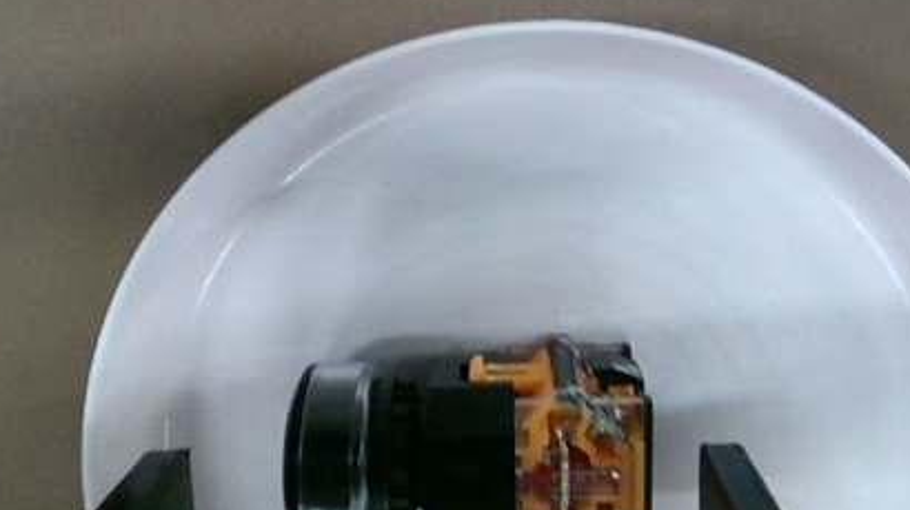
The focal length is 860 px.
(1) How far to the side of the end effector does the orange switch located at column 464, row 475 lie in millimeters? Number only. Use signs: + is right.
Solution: 4
